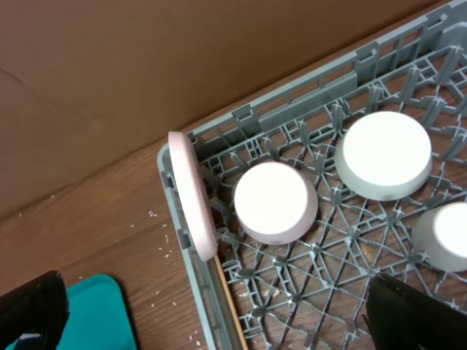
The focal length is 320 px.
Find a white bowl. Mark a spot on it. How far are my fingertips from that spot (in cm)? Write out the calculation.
Where the fingertips would meet: pixel (215, 289), depth: about 9.5 cm
White bowl: pixel (381, 158), depth: about 38.0 cm
Ahead = object depth - fingertip depth = 38.0 - 9.5 = 28.5 cm
Right of the fingertips: about 20.1 cm
Down from the fingertips: about -5.3 cm
Total distance = sqrt(ahead^2 + right^2 + down^2) = sqrt(28.5^2 + 20.1^2 + (-5.3)^2) = 35.3 cm
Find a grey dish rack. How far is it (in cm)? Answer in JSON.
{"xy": [443, 72], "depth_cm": 44.5}
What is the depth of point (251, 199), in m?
0.42
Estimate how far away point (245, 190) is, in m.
0.43
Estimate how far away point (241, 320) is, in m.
0.46
